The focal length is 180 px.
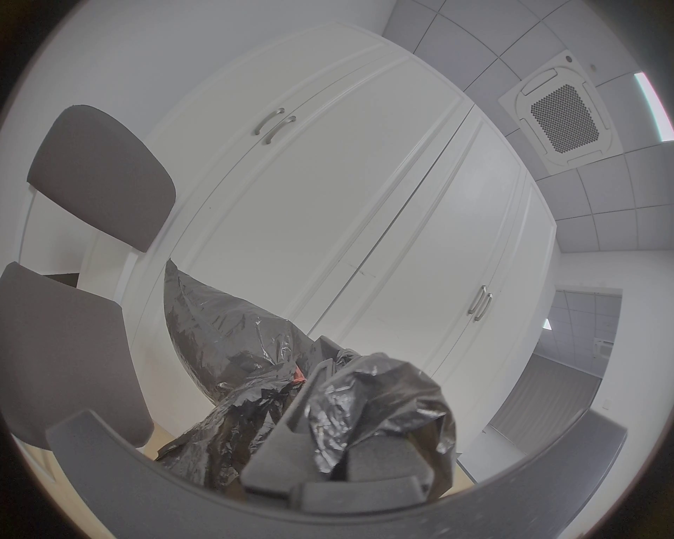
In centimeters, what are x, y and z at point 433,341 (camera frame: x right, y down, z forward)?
(28.1, 20.5, 46.5)

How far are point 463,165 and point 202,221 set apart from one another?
0.781 meters

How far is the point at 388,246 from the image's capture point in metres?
0.435

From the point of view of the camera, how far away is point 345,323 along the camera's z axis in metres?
0.427

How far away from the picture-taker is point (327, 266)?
0.416m

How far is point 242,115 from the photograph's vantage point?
0.371 m

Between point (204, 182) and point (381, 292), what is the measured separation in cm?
52.6

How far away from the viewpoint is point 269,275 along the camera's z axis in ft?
1.307

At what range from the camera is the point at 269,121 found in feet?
1.254

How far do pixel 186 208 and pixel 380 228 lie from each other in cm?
48.9

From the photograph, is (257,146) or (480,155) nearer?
(257,146)

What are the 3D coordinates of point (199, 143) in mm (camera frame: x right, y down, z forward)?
(-372, -347, 358)

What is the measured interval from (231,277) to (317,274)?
20.0 cm

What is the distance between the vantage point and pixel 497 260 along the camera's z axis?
496mm

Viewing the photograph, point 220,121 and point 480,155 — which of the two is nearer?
point 220,121

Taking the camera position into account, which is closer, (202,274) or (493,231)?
(202,274)

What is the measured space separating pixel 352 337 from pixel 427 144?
59.5 cm

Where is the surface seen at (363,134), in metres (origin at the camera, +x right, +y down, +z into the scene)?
(0.074, -0.367, 0.418)

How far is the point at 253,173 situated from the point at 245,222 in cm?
12.4

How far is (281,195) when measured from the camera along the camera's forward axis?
0.396 m

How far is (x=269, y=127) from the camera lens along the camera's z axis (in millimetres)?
383
